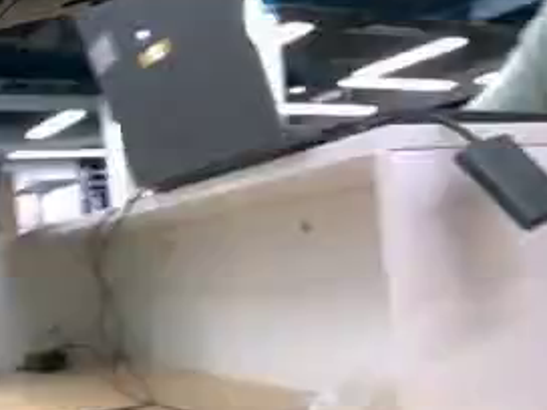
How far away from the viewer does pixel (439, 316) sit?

55.7cm

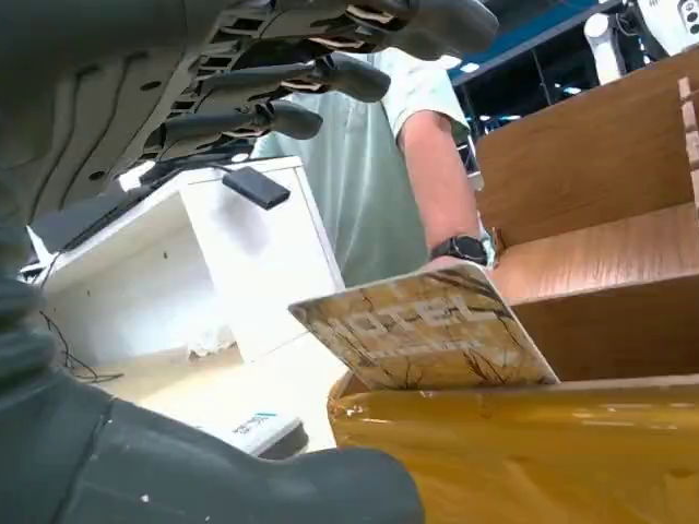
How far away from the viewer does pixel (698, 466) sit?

8.1cm

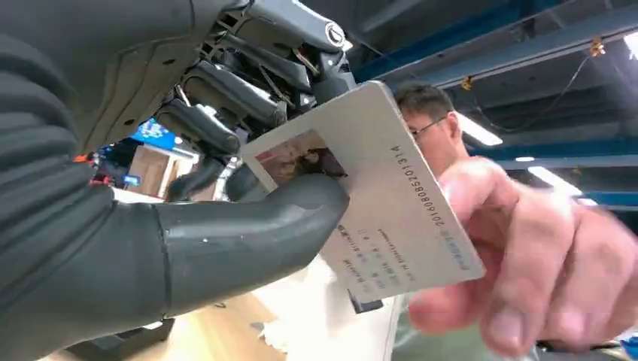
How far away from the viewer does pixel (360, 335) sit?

54.3cm

